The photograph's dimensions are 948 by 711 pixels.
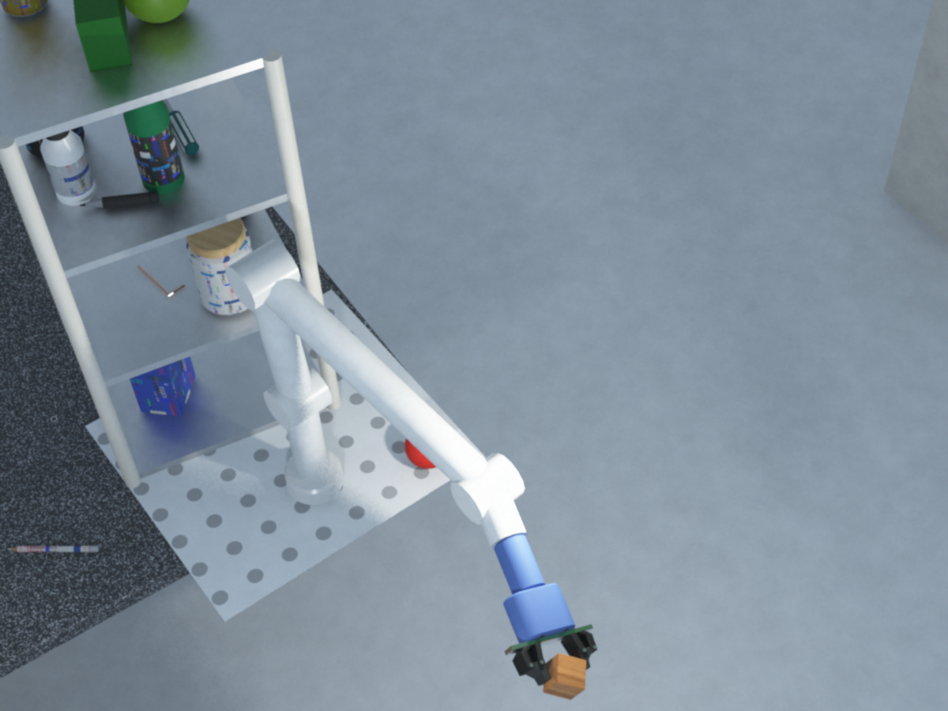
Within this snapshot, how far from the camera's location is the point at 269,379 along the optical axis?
7.207 ft

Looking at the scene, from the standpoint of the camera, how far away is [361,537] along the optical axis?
279.3 centimetres

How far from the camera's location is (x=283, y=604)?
270.9 centimetres

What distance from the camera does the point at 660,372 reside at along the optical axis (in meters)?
3.01

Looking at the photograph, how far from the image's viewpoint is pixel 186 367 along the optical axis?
2156 millimetres

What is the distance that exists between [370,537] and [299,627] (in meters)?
0.22

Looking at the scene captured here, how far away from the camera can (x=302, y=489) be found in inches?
80.57

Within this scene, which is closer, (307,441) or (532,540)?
(307,441)

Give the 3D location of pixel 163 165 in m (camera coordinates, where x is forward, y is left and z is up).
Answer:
(1.807, 0.376, 0.230)

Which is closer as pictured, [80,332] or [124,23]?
[124,23]

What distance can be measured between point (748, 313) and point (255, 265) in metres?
1.59

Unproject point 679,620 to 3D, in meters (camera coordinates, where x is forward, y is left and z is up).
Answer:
(2.663, -0.366, -0.474)

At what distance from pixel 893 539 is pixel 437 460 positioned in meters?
1.29

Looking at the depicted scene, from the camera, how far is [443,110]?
11.558 feet

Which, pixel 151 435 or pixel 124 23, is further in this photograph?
pixel 151 435

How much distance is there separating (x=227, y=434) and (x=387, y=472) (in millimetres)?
240

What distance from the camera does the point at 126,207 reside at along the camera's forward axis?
1.83 m
